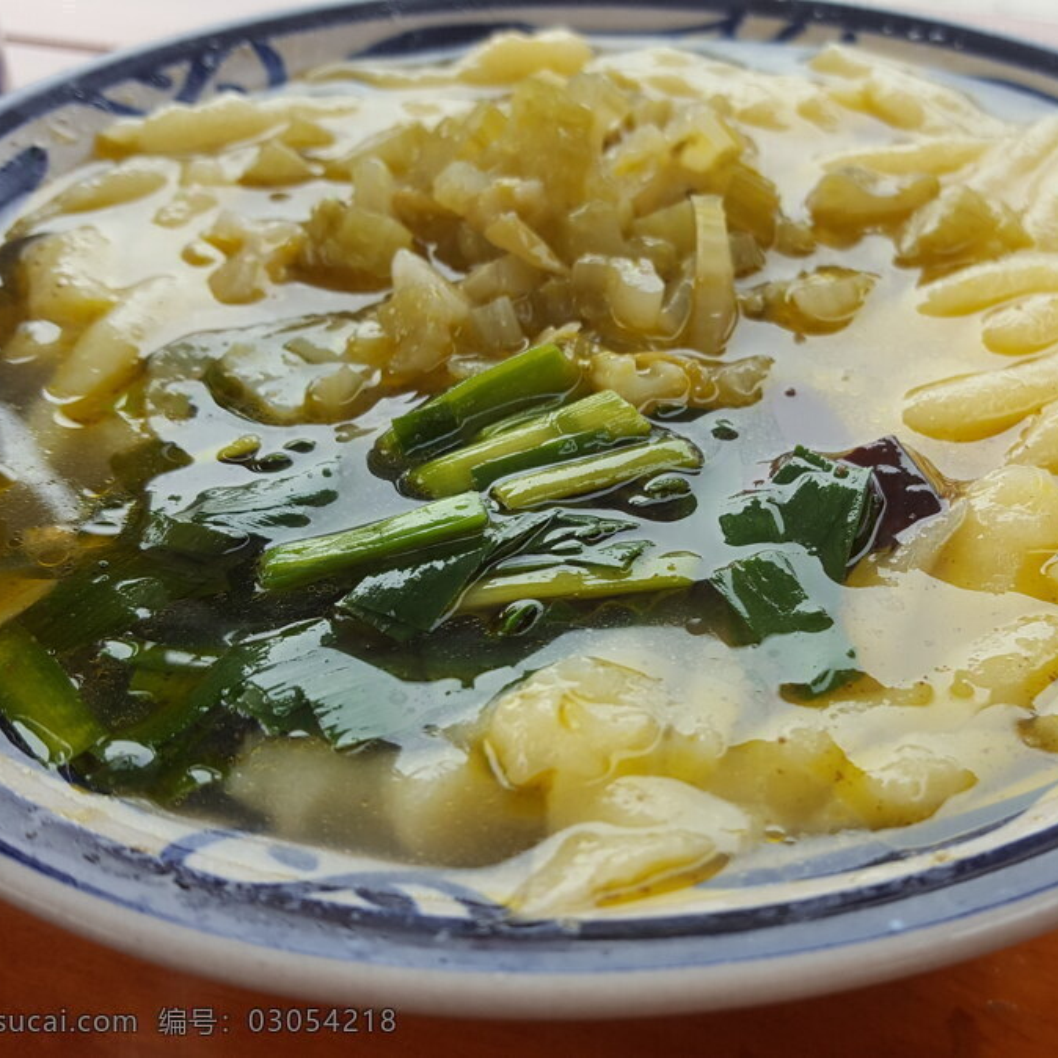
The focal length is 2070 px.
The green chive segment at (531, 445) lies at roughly 231 mm from the camera.
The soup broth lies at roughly 229 mm from the camera.
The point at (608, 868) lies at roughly 184 mm from the camera.
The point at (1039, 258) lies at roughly 263 mm from the camera.
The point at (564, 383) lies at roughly 242 mm from the camera.
